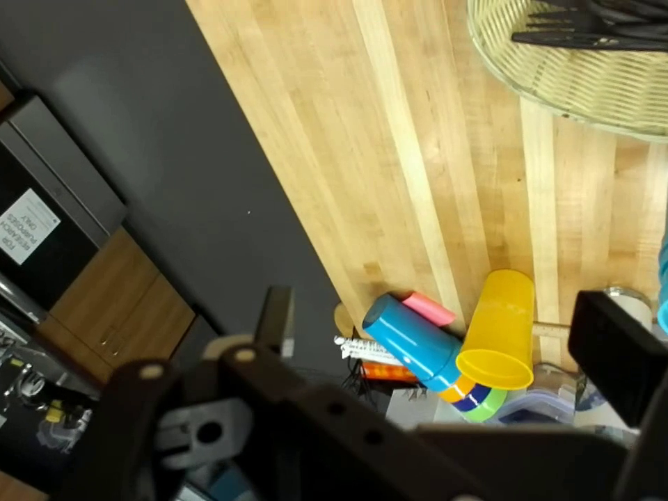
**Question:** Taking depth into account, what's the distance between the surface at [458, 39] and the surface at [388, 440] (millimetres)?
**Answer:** 423 mm.

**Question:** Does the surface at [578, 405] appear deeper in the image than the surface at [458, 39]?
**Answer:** Yes.

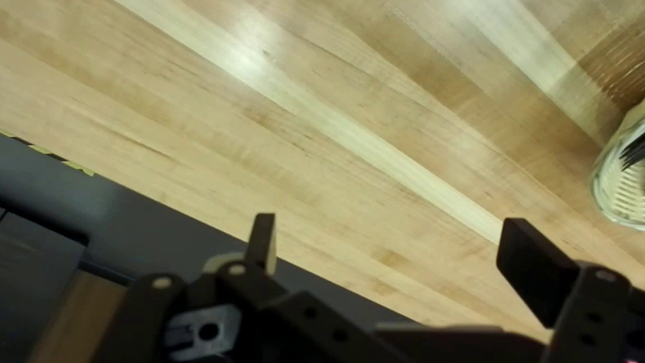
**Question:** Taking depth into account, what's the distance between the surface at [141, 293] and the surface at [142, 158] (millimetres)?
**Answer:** 301 mm.

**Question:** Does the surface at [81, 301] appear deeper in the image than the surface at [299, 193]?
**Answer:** Yes.

